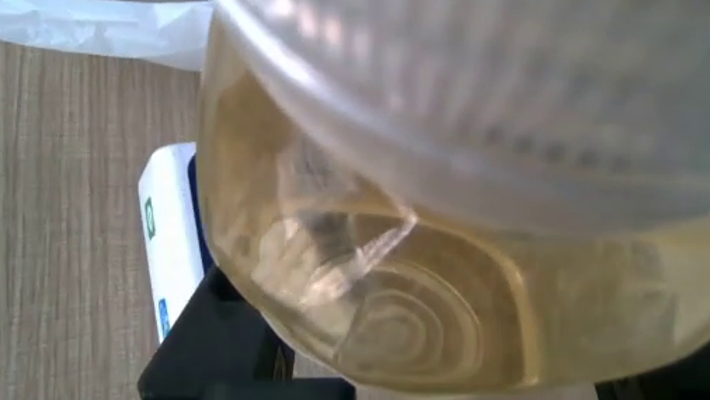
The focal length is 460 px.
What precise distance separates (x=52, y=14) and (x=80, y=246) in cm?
10.1

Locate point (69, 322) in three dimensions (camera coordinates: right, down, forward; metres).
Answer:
(-0.122, 0.052, 0.206)

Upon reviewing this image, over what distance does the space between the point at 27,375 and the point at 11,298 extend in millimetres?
32

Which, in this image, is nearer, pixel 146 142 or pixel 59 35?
pixel 59 35

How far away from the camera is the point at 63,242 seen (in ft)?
0.700

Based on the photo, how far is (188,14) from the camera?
0.564 feet

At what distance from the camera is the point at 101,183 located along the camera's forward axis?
22.6 centimetres

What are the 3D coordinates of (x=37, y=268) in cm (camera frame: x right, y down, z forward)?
(-13.6, 2.9, 20.7)

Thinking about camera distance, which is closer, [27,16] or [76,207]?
[27,16]

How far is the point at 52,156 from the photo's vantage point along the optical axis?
8.70 inches

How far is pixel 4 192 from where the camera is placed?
0.209 metres

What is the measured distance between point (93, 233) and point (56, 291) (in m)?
0.028

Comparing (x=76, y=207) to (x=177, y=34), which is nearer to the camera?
(x=177, y=34)

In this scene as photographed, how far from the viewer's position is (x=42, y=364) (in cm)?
19.8

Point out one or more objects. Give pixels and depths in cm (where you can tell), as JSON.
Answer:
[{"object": "scanner", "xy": [174, 247], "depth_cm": 18.6}, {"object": "bottle", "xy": [501, 212]}]

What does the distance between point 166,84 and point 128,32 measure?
84 millimetres

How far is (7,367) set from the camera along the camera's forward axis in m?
0.193

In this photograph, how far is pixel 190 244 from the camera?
183mm
